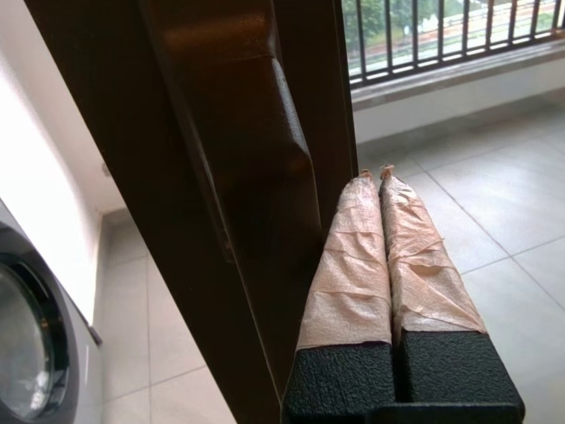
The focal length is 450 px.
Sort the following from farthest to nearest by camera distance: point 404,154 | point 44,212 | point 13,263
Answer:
point 404,154 > point 44,212 > point 13,263

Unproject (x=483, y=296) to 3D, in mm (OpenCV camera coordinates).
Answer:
(589, 249, 1245)

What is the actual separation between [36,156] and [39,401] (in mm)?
632

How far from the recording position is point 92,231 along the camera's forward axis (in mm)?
1496

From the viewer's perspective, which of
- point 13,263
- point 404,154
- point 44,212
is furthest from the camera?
point 404,154

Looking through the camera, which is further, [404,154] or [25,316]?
[404,154]

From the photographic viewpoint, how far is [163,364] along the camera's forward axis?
1242 mm

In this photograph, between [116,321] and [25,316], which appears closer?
[25,316]

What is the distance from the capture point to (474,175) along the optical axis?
1663mm

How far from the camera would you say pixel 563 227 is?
1.409 meters

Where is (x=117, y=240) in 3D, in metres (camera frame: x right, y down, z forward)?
(-0.569, 0.101, 1.647)

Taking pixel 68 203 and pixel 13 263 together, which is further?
pixel 68 203

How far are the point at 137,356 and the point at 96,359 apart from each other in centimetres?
10.1

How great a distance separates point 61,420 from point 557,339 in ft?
3.815

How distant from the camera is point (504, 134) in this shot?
182.6cm

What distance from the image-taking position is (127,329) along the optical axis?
135.1 centimetres

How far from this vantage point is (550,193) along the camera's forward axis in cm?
154.2

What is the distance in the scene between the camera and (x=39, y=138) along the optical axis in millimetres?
1288

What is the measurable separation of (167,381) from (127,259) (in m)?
0.520

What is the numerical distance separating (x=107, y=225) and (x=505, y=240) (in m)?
1.350

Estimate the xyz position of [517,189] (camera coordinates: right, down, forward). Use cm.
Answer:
(88.2, -8.4, 158.0)

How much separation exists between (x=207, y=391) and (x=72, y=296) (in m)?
0.421

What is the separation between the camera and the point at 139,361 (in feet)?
4.141
